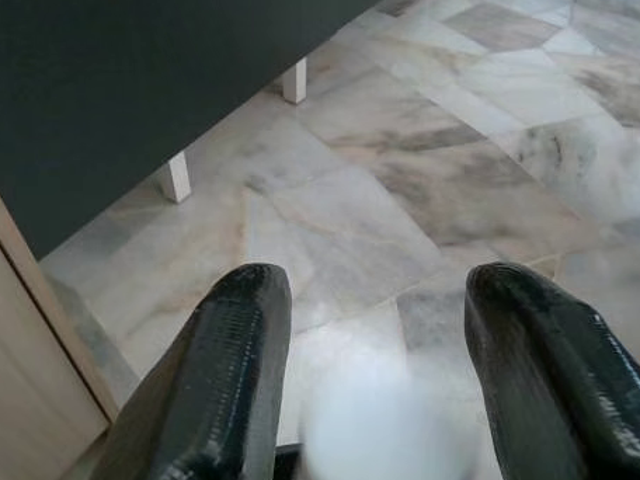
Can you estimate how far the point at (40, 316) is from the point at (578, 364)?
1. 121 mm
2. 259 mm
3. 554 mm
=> 3. 554 mm
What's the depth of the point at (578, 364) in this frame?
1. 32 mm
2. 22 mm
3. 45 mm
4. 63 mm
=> 4. 63 mm
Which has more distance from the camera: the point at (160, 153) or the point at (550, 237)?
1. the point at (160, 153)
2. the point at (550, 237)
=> 2. the point at (550, 237)
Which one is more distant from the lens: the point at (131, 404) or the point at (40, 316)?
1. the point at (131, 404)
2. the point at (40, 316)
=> 2. the point at (40, 316)
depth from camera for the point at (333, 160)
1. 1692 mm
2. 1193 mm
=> 2. 1193 mm
